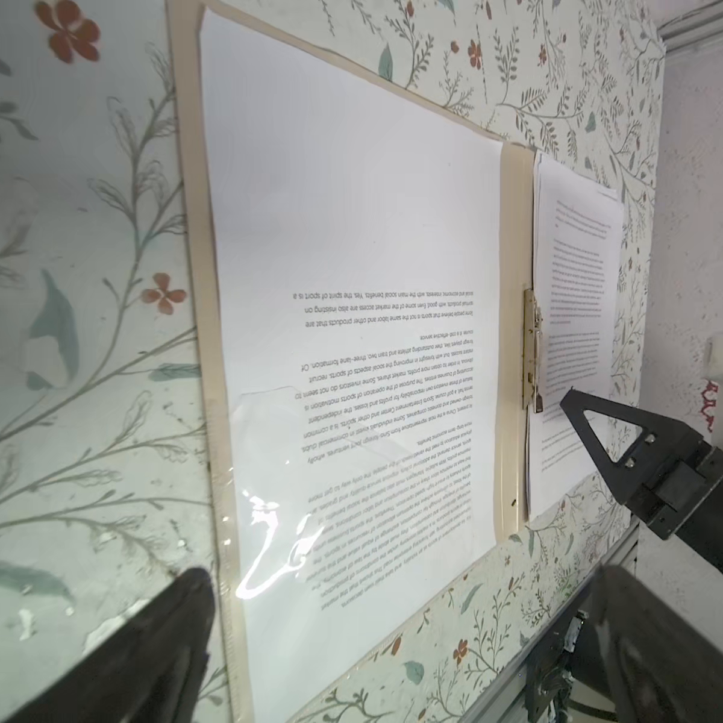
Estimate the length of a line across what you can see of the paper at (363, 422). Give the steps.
Actual size ~ 30.3 cm
Edges: (349, 72), (372, 646)
Apparent size = sqrt((372 - 349)**2 + (646 - 72)**2) = 574 px
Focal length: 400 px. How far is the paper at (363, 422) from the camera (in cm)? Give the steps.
Distance = focal length * actual size / apparent size = 400 * 30.3 / 574 = 21.1 cm
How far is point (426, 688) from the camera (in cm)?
29.3
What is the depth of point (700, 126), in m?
0.64
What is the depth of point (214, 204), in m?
0.16
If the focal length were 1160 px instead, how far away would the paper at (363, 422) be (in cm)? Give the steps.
Distance = focal length * actual size / apparent size = 1160 * 30.3 / 574 = 61.2 cm
